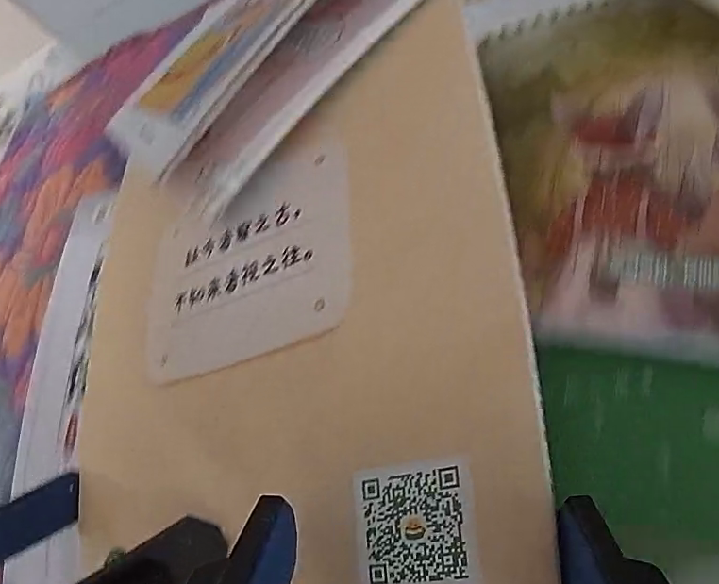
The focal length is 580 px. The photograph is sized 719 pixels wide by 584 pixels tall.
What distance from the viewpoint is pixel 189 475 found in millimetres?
153

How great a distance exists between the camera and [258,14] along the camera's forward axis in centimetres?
22.5

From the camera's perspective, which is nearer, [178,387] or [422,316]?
[422,316]

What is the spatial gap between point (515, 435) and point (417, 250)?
50mm

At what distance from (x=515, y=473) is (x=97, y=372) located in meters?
0.157

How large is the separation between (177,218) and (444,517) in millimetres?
143

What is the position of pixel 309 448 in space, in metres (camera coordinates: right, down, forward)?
(-0.012, 0.037, 0.134)

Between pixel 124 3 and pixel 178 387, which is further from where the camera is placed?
pixel 124 3

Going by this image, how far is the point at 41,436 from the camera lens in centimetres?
22.3

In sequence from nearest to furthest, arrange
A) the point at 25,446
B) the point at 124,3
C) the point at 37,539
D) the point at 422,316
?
the point at 422,316, the point at 37,539, the point at 25,446, the point at 124,3

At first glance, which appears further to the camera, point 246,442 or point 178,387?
point 178,387

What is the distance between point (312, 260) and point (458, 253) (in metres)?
0.042

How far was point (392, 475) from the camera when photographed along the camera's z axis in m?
0.120

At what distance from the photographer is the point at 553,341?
135 millimetres

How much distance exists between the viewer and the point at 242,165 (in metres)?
0.179

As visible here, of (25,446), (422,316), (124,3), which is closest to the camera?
(422,316)

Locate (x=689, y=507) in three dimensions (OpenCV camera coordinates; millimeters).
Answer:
(71, 45, 105)

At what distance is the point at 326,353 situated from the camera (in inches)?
5.53

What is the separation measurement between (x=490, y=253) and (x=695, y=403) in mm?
58

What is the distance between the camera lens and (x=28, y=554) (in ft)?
0.651

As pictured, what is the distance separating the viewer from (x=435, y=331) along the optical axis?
0.126 meters

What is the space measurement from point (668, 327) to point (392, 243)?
0.228ft

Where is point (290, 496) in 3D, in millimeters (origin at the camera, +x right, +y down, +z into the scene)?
(-17, 48, 132)
